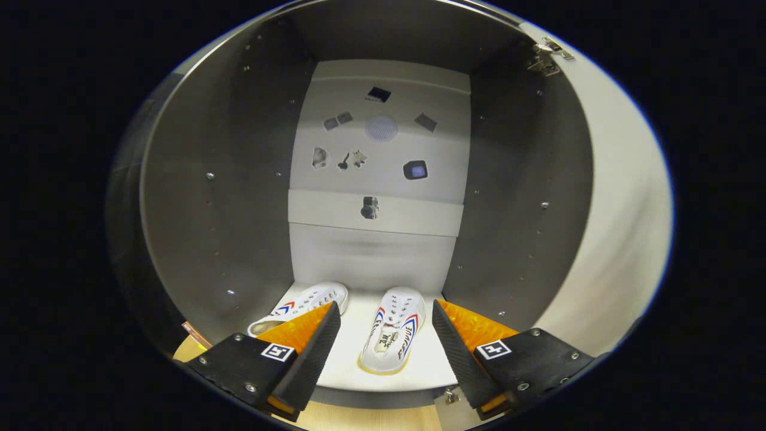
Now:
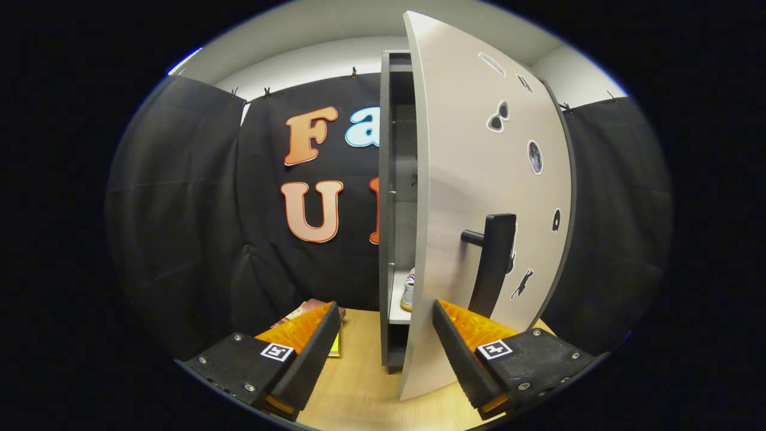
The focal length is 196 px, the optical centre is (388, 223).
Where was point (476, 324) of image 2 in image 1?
on the gripper
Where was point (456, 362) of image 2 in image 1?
on the gripper
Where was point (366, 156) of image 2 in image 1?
hidden
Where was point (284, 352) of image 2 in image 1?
on the gripper
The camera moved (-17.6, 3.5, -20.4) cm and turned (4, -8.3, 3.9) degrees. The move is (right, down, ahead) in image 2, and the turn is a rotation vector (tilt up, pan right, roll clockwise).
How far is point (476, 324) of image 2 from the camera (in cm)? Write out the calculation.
In image 1: it moves with the camera, so can't triangulate
Depth by eye ≈ 9.7 cm
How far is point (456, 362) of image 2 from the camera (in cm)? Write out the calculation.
In image 1: it moves with the camera, so can't triangulate
Depth by eye ≈ 7.6 cm
